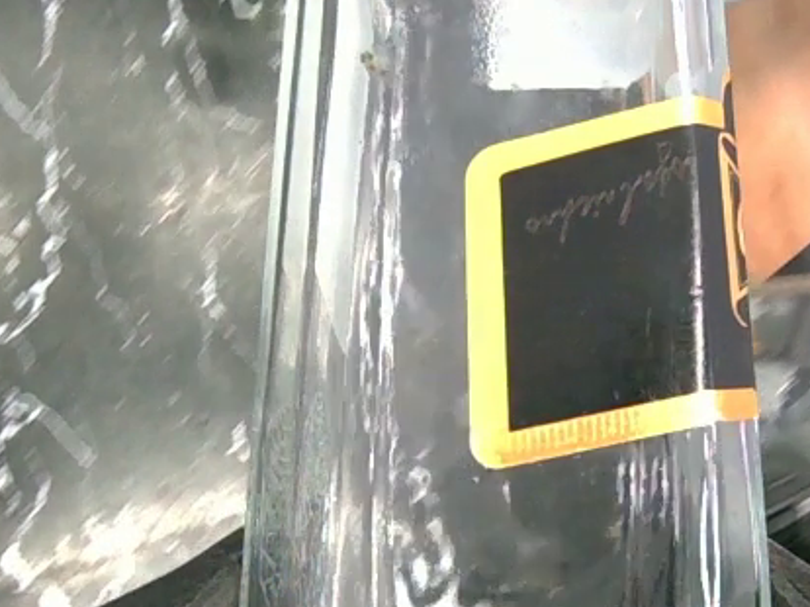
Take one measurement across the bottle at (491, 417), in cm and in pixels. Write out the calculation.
Actual size ~ 6.0 cm
Endpoints: (255, 417), (754, 417)
Apparent size = 754 - 255 = 499 px
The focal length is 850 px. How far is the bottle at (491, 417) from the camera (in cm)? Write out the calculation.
Depth = focal length * actual size / apparent size = 850 * 6.0 / 499 = 10.2 cm
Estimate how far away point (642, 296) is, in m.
0.099
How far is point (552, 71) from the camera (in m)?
0.106
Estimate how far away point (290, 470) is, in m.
0.101
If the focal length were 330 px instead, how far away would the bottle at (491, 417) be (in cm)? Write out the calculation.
Depth = focal length * actual size / apparent size = 330 * 6.0 / 499 = 4.0 cm
